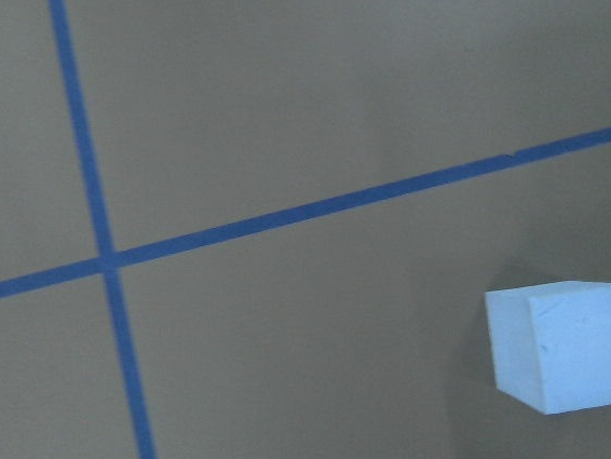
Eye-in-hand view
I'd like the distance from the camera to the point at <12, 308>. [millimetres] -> 303 mm
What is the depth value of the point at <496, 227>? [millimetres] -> 327 mm
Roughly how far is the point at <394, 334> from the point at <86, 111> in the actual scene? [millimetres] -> 239 mm
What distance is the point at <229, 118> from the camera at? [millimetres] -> 319 mm
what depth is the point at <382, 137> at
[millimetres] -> 326 mm
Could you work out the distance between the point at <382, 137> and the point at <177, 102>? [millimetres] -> 133 mm
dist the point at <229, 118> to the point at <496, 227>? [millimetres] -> 187 mm
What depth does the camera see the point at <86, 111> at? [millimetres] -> 313 mm
